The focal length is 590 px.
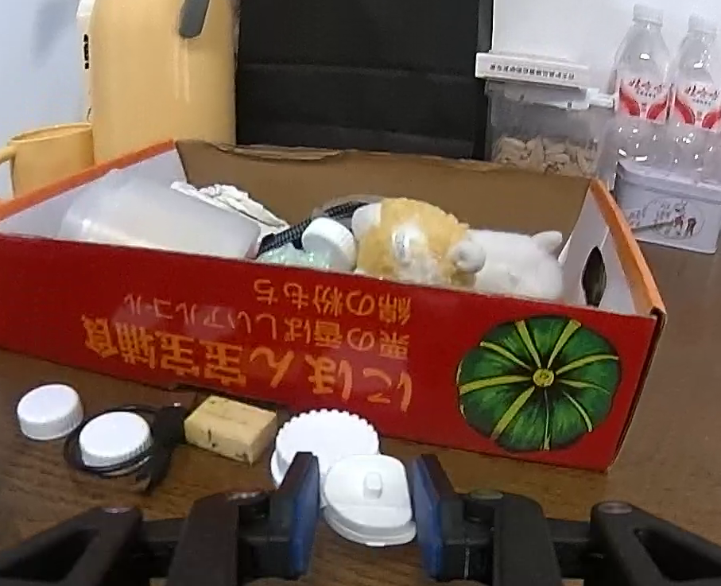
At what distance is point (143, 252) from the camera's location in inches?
8.79

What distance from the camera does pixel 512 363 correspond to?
7.98 inches

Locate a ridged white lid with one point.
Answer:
[326, 440]

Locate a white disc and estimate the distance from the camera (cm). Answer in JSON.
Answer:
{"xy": [114, 440], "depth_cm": 20.8}

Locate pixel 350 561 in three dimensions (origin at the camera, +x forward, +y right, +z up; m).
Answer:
(0.175, -0.003, -0.085)

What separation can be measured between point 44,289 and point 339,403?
14.8 centimetres

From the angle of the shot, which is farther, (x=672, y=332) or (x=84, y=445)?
(x=672, y=332)

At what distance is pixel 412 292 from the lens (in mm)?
201

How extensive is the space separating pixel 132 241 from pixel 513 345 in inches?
6.51

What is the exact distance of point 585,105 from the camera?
1.522ft

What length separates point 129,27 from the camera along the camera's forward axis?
0.447 m

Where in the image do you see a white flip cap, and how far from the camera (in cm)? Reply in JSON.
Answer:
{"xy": [369, 498], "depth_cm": 13.1}

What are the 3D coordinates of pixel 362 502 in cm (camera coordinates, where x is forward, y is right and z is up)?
(12.9, 0.0, -4.8)

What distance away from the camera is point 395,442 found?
23.0 centimetres

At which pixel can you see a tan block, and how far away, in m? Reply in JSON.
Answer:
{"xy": [229, 427], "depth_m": 0.218}

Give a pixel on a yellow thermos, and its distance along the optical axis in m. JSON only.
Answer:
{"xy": [158, 48], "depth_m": 0.454}

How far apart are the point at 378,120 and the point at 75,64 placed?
52.9cm

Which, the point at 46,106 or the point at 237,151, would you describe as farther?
the point at 46,106

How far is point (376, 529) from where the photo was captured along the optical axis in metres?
0.123

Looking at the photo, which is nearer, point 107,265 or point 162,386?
point 107,265

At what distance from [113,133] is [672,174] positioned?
20.24 inches

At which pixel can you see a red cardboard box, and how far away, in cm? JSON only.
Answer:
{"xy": [284, 343], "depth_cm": 22.5}

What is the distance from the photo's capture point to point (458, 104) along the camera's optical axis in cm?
53.0
